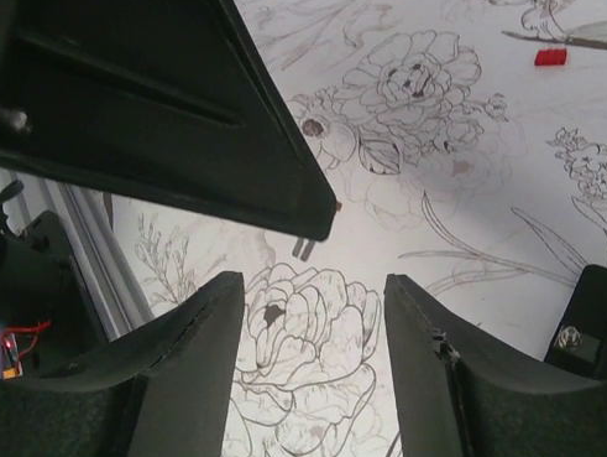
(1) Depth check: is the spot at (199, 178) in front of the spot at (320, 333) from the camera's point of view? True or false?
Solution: True.
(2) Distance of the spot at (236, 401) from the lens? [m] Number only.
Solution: 0.302
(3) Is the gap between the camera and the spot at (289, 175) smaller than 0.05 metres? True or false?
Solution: False.
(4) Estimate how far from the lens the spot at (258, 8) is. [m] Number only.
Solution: 0.516
